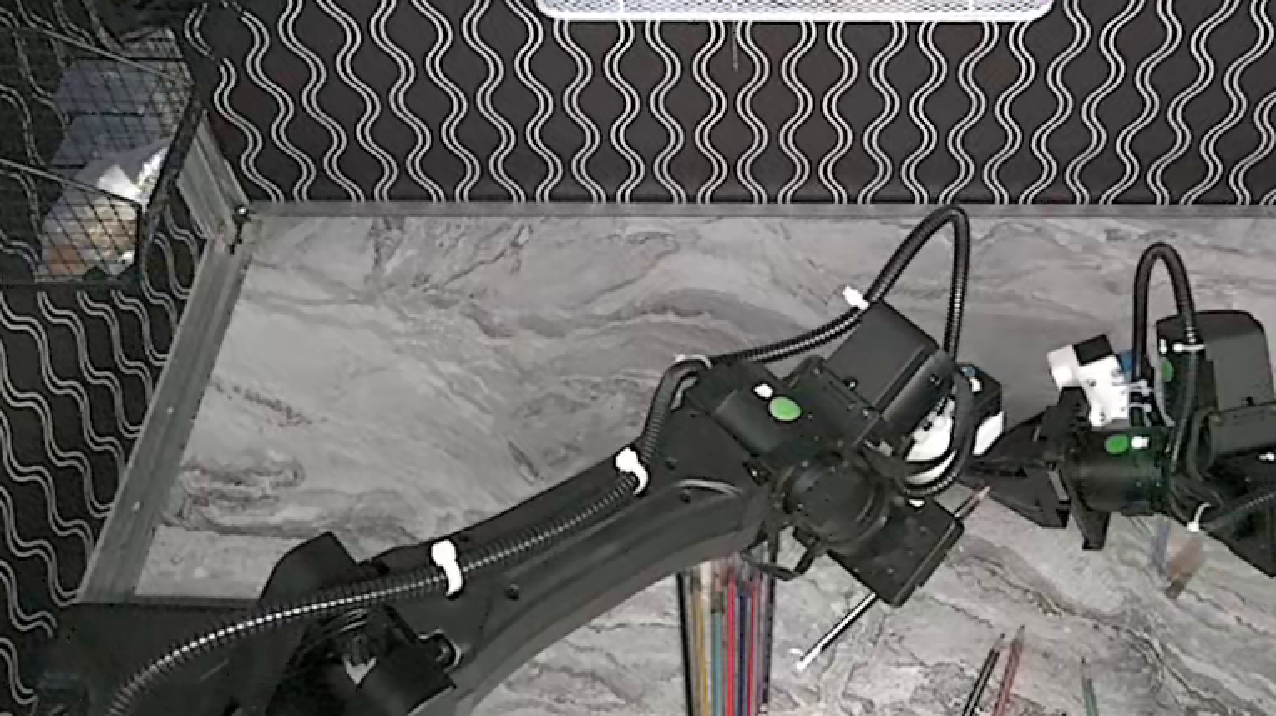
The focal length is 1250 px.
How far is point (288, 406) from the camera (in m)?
1.089
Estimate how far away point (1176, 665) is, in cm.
93.8
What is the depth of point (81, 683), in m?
0.856
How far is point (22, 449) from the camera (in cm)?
93.9
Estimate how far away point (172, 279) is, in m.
1.195
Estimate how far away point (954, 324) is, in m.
0.752
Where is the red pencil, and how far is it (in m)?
(1021, 645), 0.949 m
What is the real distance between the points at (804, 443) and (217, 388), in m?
0.702
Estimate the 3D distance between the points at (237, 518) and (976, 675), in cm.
60.1
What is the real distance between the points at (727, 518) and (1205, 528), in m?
0.312
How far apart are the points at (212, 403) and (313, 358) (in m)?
0.091
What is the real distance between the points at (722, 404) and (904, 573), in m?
0.196
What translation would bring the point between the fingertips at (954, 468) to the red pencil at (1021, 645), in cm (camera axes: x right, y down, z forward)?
6.1, 14.1, 6.2
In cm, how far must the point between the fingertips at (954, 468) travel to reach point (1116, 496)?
12.6
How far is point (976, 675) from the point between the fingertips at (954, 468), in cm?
16.6
